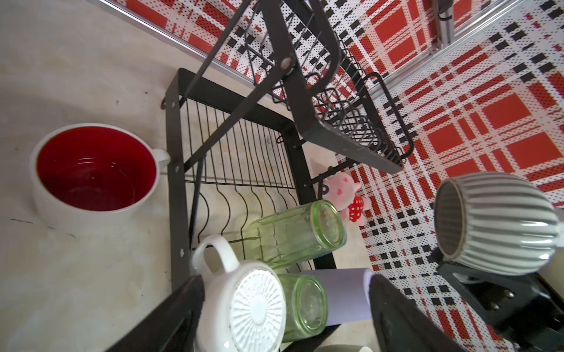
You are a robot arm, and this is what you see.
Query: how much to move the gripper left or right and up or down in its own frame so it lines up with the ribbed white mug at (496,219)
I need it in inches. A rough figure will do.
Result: In gripper coordinates, pointing the fingers straight at the ribbed white mug at (496,219) calls for a shift of 8 in to the right and 1 in down.
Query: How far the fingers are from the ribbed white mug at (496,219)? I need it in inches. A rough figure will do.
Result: About 8 in from the ribbed white mug at (496,219).
